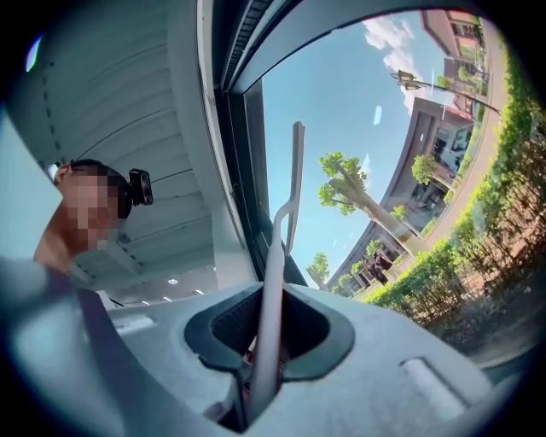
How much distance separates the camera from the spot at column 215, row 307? Maybe 62 mm.
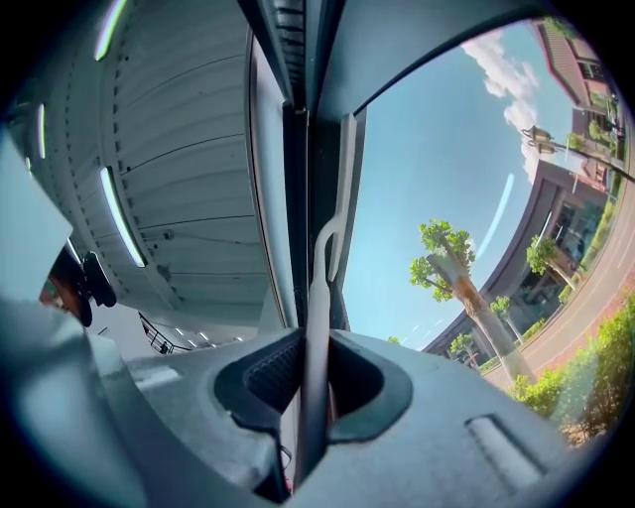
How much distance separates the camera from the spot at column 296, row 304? Maybe 419 mm.
